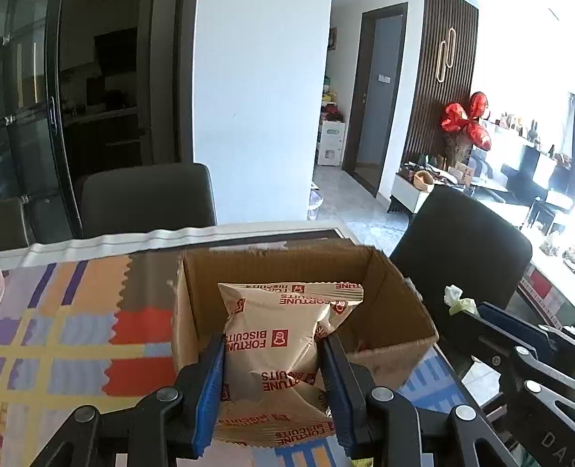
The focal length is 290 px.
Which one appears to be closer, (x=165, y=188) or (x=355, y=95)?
(x=165, y=188)

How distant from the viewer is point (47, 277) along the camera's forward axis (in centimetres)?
43.2

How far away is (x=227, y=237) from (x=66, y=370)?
1.377 feet

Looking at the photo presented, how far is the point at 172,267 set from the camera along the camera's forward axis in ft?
1.668

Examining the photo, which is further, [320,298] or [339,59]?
[339,59]

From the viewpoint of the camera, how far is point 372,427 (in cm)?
6.3

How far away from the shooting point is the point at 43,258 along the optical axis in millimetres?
483

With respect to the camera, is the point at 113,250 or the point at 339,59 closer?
the point at 113,250

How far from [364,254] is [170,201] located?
546mm

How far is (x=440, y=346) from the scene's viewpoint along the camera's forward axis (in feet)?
2.217

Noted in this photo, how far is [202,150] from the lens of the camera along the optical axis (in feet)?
4.154

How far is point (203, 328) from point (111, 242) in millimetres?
369

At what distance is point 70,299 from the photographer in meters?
0.397

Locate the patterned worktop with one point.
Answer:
[45,348]

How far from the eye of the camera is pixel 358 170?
357.2 centimetres

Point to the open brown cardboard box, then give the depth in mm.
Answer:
(398,316), 293 mm

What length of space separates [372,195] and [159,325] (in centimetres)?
289.4

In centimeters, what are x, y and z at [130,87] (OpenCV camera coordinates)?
(-179.0, -179.0, 269.5)

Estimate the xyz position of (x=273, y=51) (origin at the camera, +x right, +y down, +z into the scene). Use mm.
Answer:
(-50, -832, 1108)
